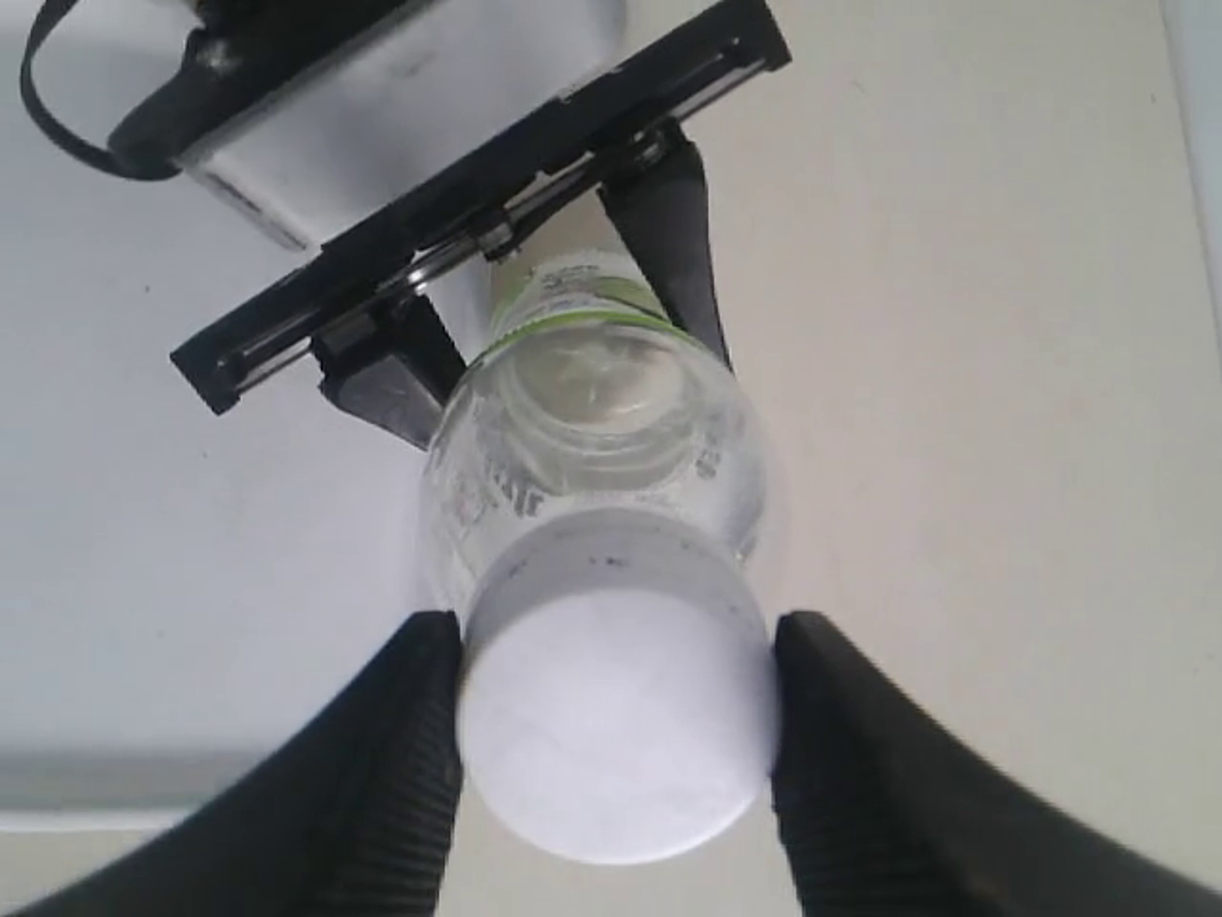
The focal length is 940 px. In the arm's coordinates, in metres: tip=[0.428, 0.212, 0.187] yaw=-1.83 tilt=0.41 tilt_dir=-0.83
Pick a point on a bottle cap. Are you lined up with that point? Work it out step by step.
Bottle cap: at (615, 698)
Spot straight below the gripper: (459, 506)
Offset right in the picture: about -0.006 m (measured parallel to the ground, though from here the point appears right of the landing spot)
Offset up in the picture: about 0.005 m (measured parallel to the ground, though from here the point appears below the landing spot)
Picture right, in the arm's axes = (cos(yaw), sin(yaw)) = (cos(-1.83), sin(-1.83)) = (-0.256, -0.967)
Picture up, in the arm's axes = (-sin(yaw), cos(yaw)) = (0.967, -0.256)
Move = offset right * picture right + offset up * picture up = -0.006 * (-0.256, -0.967) + 0.005 * (0.967, -0.256) = (0.006, 0.005) m
Goal = tip + move = (0.428, 0.212) + (0.006, 0.005) = (0.434, 0.217) m
Length of the move = sqrt(0.006^2 + 0.005^2) = 0.008 m
Lined up (within 0.02 m)? 0.008 < 0.02, so yes
